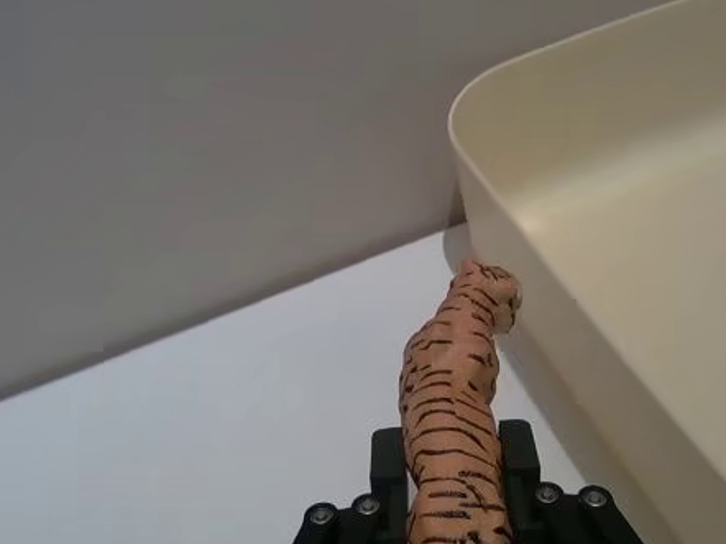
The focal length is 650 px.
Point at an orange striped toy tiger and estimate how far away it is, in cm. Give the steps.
Location: (455, 424)
Edges: (402, 421), (497, 423)
Size in pixels = √((497 − 402)² + (423 − 421)²) = 95 px
Real size ≈ 2.4 cm
Distance = focal length × real size / size in pixels = 650 × 2.4 / 95 = 16.4 cm
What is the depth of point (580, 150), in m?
0.341
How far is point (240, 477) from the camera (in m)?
0.263
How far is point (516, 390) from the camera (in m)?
0.281
